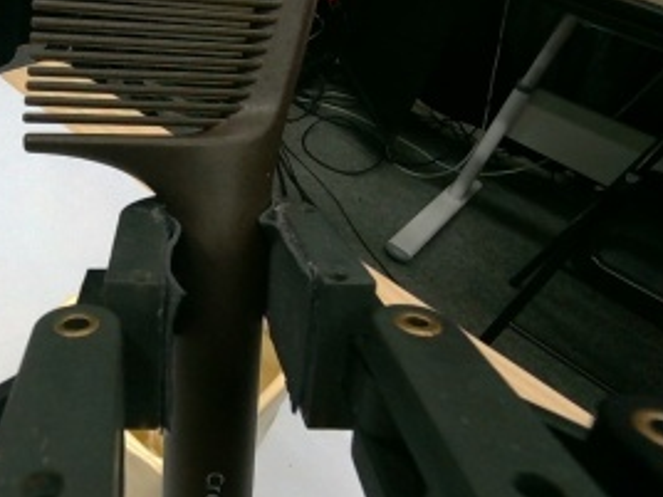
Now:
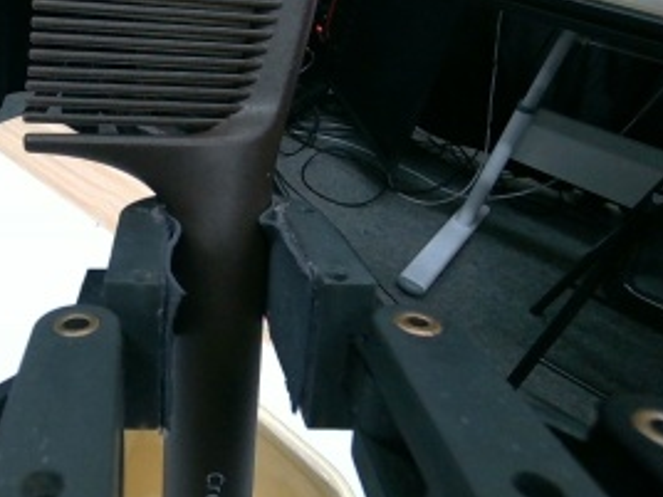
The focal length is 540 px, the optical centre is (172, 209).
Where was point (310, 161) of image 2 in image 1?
[311, 128]
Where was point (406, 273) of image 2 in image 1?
[394, 240]
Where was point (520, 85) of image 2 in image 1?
[522, 64]
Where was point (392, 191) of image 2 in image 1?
[388, 162]
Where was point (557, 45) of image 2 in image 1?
[560, 28]
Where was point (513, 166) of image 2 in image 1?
[507, 144]
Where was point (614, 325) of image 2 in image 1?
[587, 300]
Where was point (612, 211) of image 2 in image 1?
[596, 191]
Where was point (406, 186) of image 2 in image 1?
[404, 158]
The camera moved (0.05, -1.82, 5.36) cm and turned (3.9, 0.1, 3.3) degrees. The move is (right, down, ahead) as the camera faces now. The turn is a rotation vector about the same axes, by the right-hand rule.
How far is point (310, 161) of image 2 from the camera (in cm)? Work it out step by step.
Same point in image 1: (311, 128)
Lens distortion: small
With the camera's turn undone = (311, 128) rotated by (-3.9, -0.1, -3.3) degrees = (305, 158)
Disparity in x = 305 - 310 = -5 px, too small to triangulate
Depth: about 177.6 cm
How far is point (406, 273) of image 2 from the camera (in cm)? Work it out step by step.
Same point in image 1: (394, 240)
Lens distortion: small
With the camera's turn undone = (394, 240) rotated by (-3.9, -0.1, -3.3) degrees = (397, 264)
Disparity in x = 397 - 406 = -9 px, too small to triangulate
Depth: about 134.3 cm
